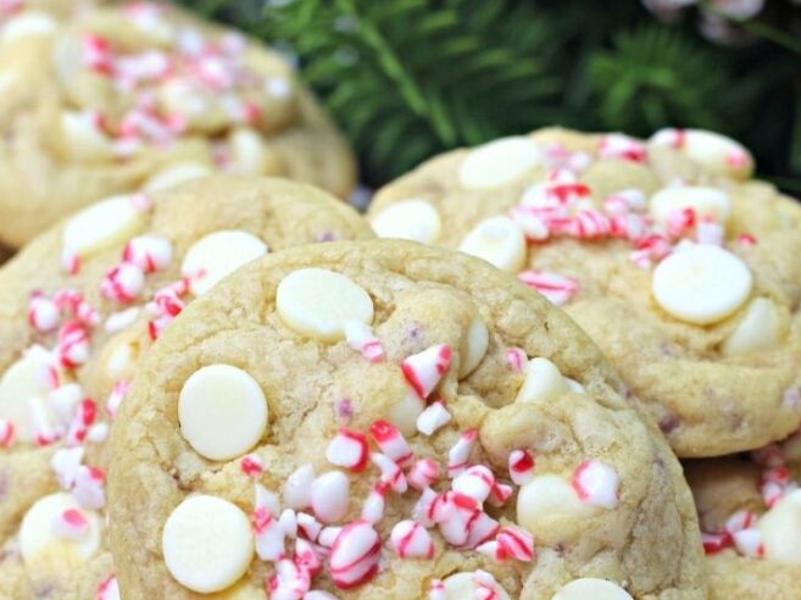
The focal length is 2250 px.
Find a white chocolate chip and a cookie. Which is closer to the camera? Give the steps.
White chocolate chip: pixel (710, 151), depth ≈ 31.1 cm
Cookie: pixel (402, 544), depth ≈ 25.3 cm
Depths: 25.3 < 31.1
Closer: cookie
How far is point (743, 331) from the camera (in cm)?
27.9
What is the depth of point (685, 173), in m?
0.304
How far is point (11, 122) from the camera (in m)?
0.344
